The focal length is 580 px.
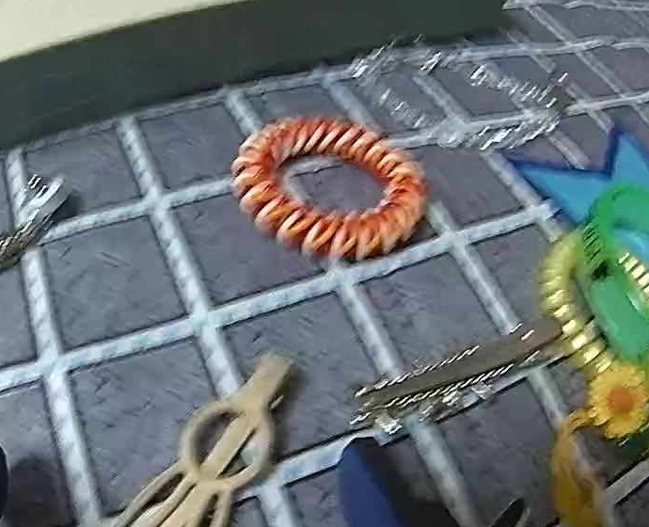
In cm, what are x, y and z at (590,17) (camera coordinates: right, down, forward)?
(17.5, -15.0, 31.4)

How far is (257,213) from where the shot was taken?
0.162m

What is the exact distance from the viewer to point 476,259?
0.172m

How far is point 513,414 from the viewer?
142mm

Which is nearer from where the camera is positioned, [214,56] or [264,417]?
[264,417]

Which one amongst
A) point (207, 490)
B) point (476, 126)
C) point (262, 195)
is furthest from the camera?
point (476, 126)

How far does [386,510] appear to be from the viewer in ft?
0.302

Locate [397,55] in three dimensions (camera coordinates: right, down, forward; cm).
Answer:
(3.4, -8.5, 23.2)

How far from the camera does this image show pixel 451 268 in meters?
0.168

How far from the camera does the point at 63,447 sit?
116 millimetres

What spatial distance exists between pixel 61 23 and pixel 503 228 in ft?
0.639

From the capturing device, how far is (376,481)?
0.324ft

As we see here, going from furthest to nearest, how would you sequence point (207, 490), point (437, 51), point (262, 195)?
point (437, 51), point (262, 195), point (207, 490)

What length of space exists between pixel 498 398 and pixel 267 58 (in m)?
0.139

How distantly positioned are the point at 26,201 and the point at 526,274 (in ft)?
0.503

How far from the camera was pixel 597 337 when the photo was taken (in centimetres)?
15.4

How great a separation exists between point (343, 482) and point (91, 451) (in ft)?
0.185

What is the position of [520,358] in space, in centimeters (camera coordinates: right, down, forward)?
(5.5, 2.4, 15.1)

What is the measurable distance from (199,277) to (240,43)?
90 millimetres

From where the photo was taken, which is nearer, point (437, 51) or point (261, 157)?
point (261, 157)

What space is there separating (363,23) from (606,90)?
5.23 inches

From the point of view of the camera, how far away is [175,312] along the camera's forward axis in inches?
5.65

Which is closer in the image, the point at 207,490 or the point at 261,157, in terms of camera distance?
the point at 207,490
